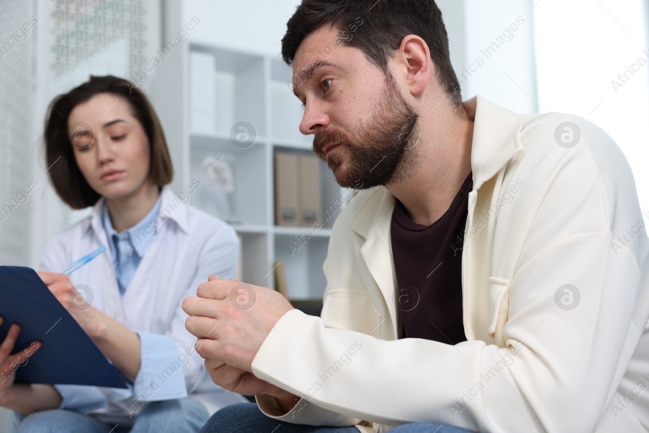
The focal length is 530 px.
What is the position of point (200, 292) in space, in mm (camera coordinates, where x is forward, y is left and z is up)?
(771, 181, -112)

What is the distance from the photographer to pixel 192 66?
2537 millimetres

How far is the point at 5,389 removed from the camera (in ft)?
3.78

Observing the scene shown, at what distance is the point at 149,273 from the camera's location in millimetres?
1457

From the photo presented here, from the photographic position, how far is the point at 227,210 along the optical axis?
9.07 feet

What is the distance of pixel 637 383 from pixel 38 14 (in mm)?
2751

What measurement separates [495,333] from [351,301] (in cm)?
38

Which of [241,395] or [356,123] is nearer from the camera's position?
[356,123]

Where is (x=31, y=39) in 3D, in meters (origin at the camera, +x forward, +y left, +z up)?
(2.43, 1.35, 0.81)

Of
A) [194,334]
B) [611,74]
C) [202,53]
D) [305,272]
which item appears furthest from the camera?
[305,272]

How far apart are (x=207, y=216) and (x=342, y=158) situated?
0.76 metres

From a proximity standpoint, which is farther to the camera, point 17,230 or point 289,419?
point 17,230

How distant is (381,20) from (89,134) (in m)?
1.01

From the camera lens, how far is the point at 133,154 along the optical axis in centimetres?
155

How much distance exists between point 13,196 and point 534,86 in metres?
2.39

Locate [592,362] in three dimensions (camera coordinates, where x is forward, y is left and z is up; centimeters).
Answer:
(59, -30, -16)

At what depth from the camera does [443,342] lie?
90cm

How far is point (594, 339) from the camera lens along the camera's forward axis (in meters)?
0.59

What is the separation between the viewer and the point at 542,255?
0.65m

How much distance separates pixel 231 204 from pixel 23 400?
1.56 metres

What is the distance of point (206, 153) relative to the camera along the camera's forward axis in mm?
2803

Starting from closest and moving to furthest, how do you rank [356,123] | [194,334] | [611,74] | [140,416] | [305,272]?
1. [194,334]
2. [356,123]
3. [140,416]
4. [611,74]
5. [305,272]

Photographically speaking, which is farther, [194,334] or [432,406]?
[194,334]
